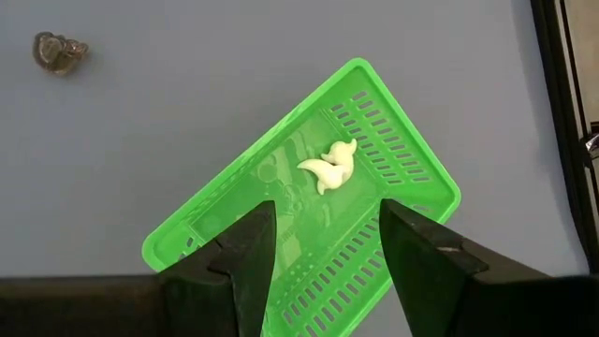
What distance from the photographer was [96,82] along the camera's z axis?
6.94 inches

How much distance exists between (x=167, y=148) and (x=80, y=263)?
82 millimetres

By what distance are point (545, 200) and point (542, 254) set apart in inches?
2.01

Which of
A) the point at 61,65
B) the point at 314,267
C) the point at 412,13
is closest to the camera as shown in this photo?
the point at 61,65

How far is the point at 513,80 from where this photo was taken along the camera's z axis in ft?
0.903

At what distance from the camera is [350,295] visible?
0.179 metres

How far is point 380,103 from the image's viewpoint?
0.579ft

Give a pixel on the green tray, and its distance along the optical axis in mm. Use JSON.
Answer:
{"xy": [411, 164], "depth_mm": 196}

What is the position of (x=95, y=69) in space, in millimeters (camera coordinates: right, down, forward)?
(-117, -58, 176)

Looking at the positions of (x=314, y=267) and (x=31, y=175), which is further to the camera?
(x=314, y=267)

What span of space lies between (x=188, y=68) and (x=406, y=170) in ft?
0.510

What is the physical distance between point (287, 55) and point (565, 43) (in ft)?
0.861

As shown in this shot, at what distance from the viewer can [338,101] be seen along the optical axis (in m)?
0.198

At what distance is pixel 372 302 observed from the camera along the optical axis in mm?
168

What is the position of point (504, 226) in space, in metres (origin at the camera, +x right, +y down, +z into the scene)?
(0.188, 0.051, 0.275)

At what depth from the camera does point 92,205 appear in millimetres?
176

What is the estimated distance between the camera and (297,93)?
0.213 meters

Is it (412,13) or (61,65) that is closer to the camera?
(61,65)
